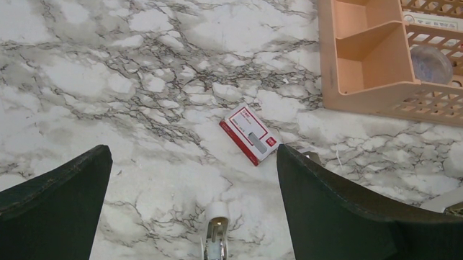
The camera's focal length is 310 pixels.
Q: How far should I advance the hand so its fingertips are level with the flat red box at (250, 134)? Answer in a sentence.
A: The flat red box at (250, 134) is 5 inches ahead.
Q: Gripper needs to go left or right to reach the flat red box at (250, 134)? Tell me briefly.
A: Right, as far as I can tell.
